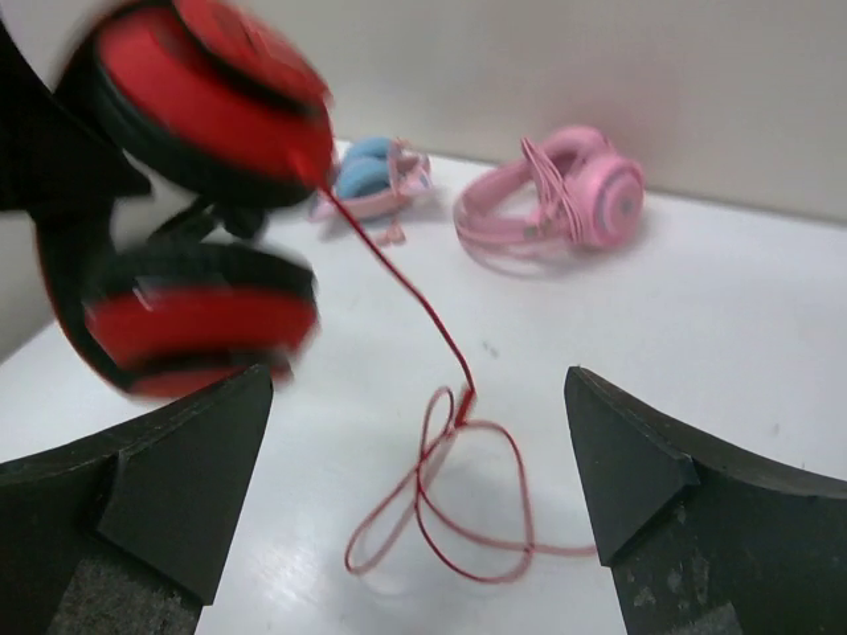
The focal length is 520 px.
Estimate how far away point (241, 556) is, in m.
0.434
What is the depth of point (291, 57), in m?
0.199
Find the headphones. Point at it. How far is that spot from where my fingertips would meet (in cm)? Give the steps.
Where the fingertips would meet: pixel (414, 380), depth ~ 14.9 cm
Headphones: pixel (589, 185), depth ~ 55.1 cm
Forward = object depth - fingertip depth = 55.1 - 14.9 = 40.2 cm
Right of the fingertips ~ 17.0 cm
Down from the fingertips ~ -15.5 cm
Distance = sqrt(forward**2 + right**2 + down**2) = sqrt(40.2**2 + 17.0**2 + (-15.5)**2) = 46.3 cm
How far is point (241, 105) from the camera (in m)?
0.183
